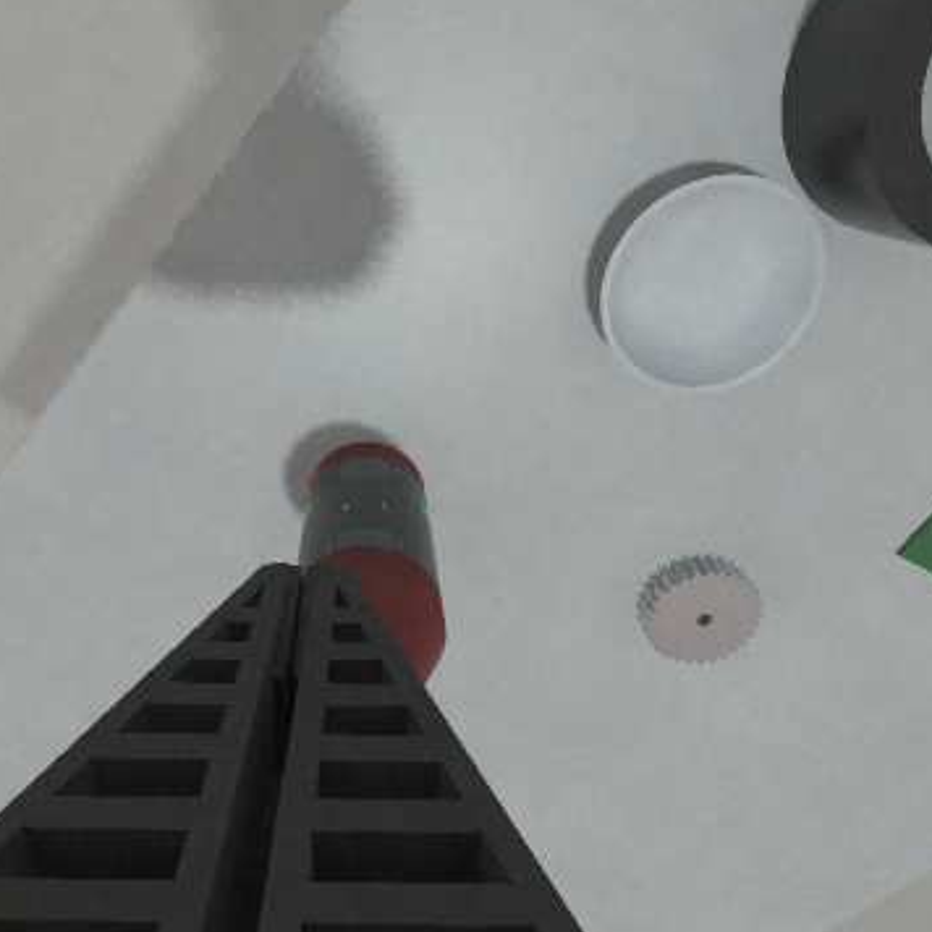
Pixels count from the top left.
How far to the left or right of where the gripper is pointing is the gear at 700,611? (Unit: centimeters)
16 centimeters right.
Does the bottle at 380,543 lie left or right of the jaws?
I'm going with right.
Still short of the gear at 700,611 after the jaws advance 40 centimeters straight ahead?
no
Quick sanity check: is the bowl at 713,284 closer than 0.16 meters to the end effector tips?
no
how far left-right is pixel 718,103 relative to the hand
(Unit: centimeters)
About 13 centimeters right.
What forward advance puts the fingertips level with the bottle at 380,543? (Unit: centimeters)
Something like 11 centimeters.
